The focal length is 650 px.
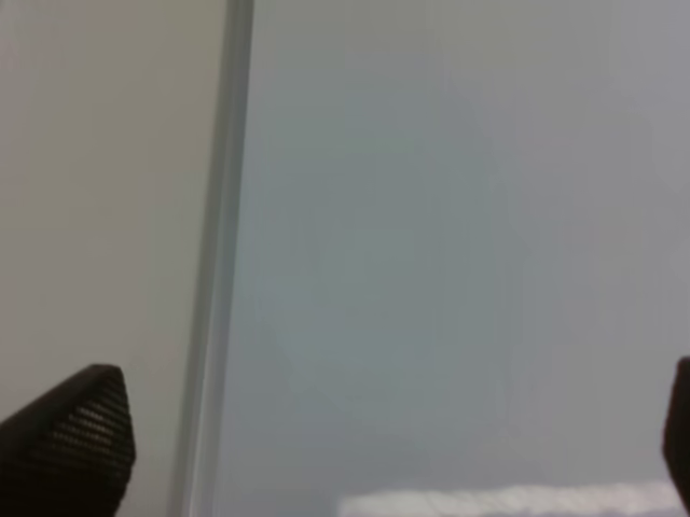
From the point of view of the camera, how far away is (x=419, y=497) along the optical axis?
35.8 cm

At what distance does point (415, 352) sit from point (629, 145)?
20.1 centimetres

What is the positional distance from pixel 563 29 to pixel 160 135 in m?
0.29

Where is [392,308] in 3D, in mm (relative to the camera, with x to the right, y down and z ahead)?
(30, 33, 396)

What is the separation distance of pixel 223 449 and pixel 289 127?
0.688ft

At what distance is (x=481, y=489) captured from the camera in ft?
1.18

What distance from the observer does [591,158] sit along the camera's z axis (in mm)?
433

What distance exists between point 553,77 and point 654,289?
0.523ft

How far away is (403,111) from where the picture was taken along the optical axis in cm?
44.6

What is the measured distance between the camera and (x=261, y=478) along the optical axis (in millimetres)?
361

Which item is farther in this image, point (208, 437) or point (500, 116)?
point (500, 116)

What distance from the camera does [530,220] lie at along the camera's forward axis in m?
0.42

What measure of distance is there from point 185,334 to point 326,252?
97 millimetres

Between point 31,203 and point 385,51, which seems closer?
point 31,203

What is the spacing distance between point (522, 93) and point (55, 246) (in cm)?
31.5

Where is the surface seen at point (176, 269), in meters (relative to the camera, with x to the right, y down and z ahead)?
(-0.102, 0.009, 0.401)

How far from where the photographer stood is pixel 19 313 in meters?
0.37

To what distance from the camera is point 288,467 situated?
0.36 m

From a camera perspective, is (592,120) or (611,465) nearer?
(611,465)

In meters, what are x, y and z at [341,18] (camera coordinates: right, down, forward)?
(-0.002, -0.171, 0.477)

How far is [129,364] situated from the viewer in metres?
0.38
